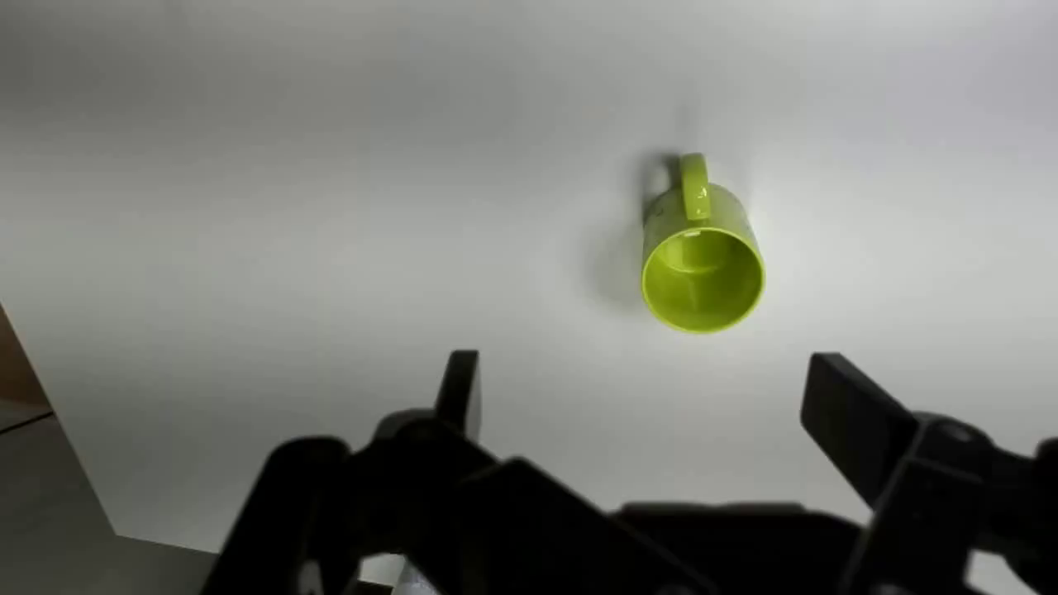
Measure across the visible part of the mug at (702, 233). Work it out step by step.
Physical size ≈ 13.0 cm
Edges: (702, 156), (702, 332)
Apparent size = 332 − 156 = 176 px
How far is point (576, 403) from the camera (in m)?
0.629
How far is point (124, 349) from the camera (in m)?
0.698
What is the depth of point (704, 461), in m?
0.641
